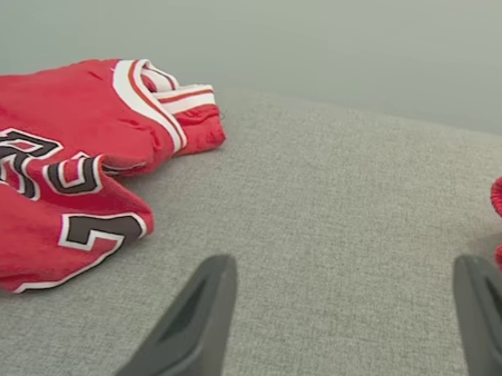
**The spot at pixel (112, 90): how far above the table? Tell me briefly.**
Measured up from the table, the spot at pixel (112, 90) is at 1.8 centimeters.

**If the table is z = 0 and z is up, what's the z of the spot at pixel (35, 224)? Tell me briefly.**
Relative to the table, the height of the spot at pixel (35, 224) is 2.9 centimeters.

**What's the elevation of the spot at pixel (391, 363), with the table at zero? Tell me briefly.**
Relative to the table, the height of the spot at pixel (391, 363) is 0.0 centimeters.

